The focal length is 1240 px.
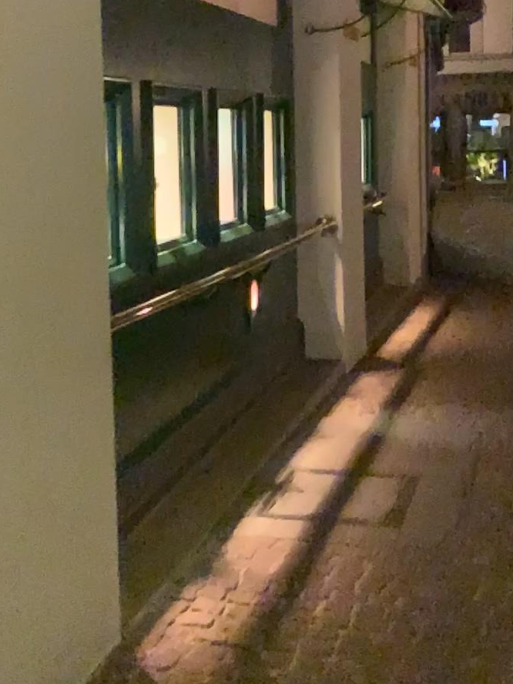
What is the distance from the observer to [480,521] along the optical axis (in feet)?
16.0

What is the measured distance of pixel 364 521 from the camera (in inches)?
191

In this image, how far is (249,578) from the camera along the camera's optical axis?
4323mm

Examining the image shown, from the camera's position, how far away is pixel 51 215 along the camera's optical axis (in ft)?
10.9

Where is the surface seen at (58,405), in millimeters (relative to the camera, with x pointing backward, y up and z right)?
(-3366, -169, -535)

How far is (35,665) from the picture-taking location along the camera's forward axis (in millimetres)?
3232

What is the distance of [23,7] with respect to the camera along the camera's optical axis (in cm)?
306

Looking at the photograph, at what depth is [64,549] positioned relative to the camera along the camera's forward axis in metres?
3.45

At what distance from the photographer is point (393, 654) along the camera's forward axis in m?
3.83

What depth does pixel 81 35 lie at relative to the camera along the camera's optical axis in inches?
135
